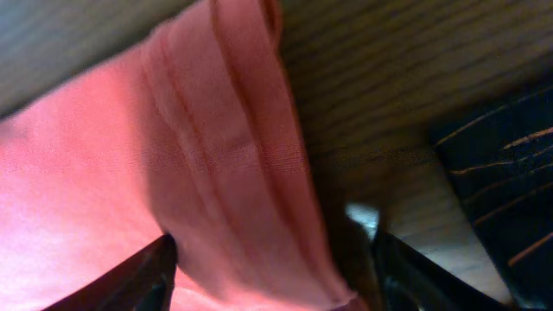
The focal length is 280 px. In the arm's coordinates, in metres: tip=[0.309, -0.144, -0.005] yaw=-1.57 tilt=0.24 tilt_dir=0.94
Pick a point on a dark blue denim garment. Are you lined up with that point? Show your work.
Dark blue denim garment: at (492, 145)
Spot straight below the gripper: (273, 257)
Gap right in the image: about 0.058 m
Gap up in the image: about 0.042 m
Image right, in the arm's axes = (cos(yaw), sin(yaw)) = (cos(-1.57), sin(-1.57)) = (0.001, -1.000)
Image up, in the arm's axes = (-sin(yaw), cos(yaw)) = (1.000, 0.001)
Move = gap right * image right + gap up * image up = 0.058 * (0.001, -1.000) + 0.042 * (1.000, 0.001) = (0.042, -0.058) m
Target = tip + move = (0.309, -0.144) + (0.042, -0.058) = (0.351, -0.202) m
Distance to move = sqrt(0.042^2 + (-0.058)^2) = 0.072 m
Lined up (within 0.02 m)? 0.072 >= 0.02, so no
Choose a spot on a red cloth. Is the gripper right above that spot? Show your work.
Red cloth: at (162, 138)
Spot straight below the gripper: (273, 257)
Gap right in the image: about -0.031 m
Gap up in the image: about 0.041 m
Image right, in the arm's axes = (cos(yaw), sin(yaw)) = (cos(-1.57), sin(-1.57)) = (0.001, -1.000)
Image up, in the arm's axes = (-sin(yaw), cos(yaw)) = (1.000, 0.001)
Move = gap right * image right + gap up * image up = -0.031 * (0.001, -1.000) + 0.041 * (1.000, 0.001) = (0.041, 0.031) m
Target = tip + move = (0.309, -0.144) + (0.041, 0.031) = (0.350, -0.113) m
Distance to move = sqrt(0.041^2 + 0.031^2) = 0.051 m
Lined up (within 0.02 m)? 0.051 >= 0.02, so no
